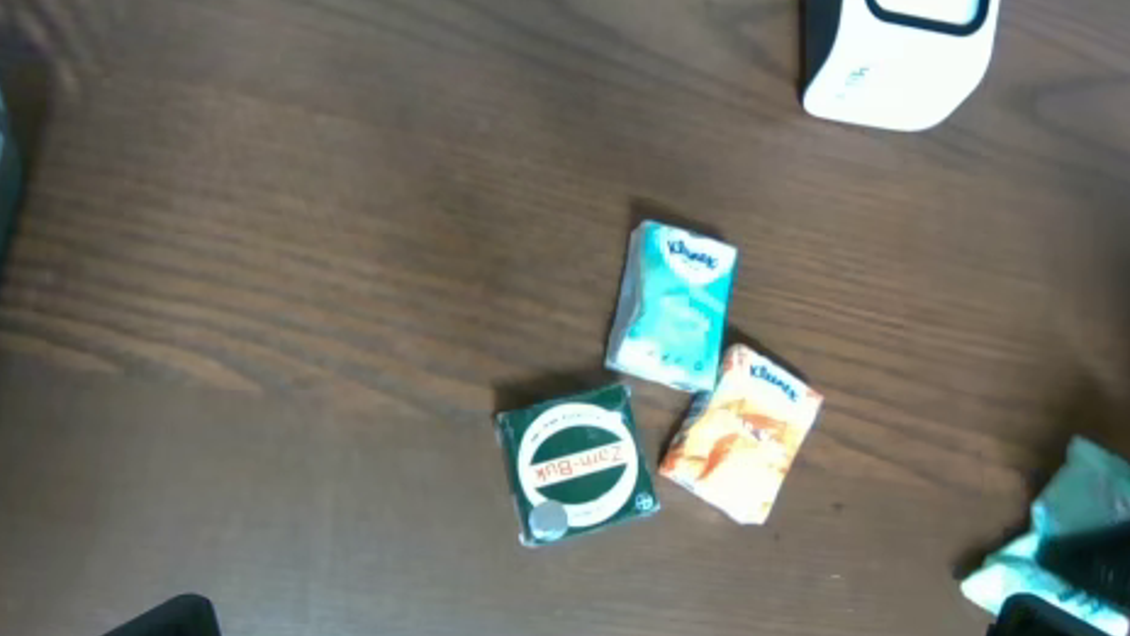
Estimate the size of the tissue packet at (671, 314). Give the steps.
Physical size ~ 7.6 cm
Opposite edges: (657, 382), (689, 231)
Size in pixels = sqrt((689 - 657)**2 + (382 - 231)**2) = 154 px
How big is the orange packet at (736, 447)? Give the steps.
Physical size ~ 7.4 cm
Opposite edges: (707, 501), (781, 369)
Size in pixels = sqrt((781 - 707)**2 + (501 - 369)**2) = 151 px
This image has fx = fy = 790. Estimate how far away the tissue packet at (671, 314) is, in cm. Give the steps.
Depth = focal length * physical size / size in pixels = 790 * 7.6 / 154 = 39.0 cm
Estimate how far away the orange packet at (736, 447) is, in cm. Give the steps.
Depth = focal length * physical size / size in pixels = 790 * 7.4 / 151 = 38.7 cm
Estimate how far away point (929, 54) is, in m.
0.409
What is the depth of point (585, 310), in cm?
40.3
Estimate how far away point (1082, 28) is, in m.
0.515
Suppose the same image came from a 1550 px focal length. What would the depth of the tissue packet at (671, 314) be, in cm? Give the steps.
Depth = focal length * physical size / size in pixels = 1550 * 7.6 / 154 = 76.5 cm
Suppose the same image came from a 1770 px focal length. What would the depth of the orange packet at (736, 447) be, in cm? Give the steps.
Depth = focal length * physical size / size in pixels = 1770 * 7.4 / 151 = 86.7 cm
